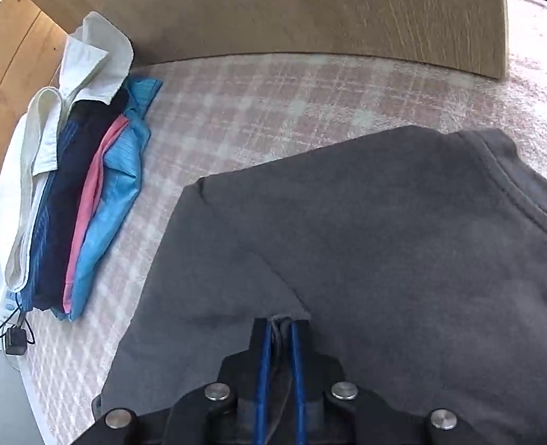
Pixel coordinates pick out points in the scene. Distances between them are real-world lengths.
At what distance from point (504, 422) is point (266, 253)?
14.5cm

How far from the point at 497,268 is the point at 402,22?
0.457 feet

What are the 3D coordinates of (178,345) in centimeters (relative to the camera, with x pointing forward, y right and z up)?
(17.6, -5.7, -7.2)

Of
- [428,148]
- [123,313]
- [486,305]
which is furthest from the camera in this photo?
[123,313]

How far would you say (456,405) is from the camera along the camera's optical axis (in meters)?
0.10

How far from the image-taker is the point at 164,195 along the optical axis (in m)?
0.26

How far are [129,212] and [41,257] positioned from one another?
119 mm

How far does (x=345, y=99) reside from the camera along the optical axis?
7.24 inches

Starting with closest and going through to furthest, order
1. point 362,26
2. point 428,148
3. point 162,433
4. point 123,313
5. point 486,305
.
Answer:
point 162,433 < point 486,305 < point 428,148 < point 362,26 < point 123,313

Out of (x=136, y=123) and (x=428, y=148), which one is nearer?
(x=428, y=148)

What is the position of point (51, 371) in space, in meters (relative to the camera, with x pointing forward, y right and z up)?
(0.358, -0.331, -0.215)

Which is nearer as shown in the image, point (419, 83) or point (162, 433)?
point (162, 433)

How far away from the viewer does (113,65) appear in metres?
0.30

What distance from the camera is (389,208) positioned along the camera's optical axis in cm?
14.4

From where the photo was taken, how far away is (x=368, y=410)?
6.6cm

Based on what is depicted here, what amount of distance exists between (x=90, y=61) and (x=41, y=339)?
1.389 feet

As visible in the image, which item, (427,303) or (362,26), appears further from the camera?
(362,26)

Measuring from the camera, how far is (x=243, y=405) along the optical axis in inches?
2.90

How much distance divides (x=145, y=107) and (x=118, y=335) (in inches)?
9.31

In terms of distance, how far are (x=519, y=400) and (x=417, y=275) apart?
74 mm

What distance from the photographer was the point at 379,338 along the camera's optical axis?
130 mm

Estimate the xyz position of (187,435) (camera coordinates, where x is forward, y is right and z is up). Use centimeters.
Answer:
(5.8, -1.9, -4.7)

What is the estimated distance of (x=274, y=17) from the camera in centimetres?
19.8
